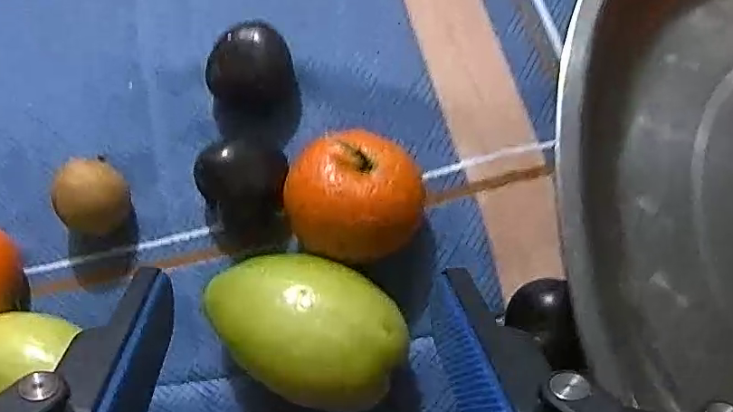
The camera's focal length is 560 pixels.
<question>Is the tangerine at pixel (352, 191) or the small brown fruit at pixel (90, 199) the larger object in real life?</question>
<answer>tangerine</answer>
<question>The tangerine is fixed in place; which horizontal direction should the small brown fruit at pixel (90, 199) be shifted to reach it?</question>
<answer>right</answer>
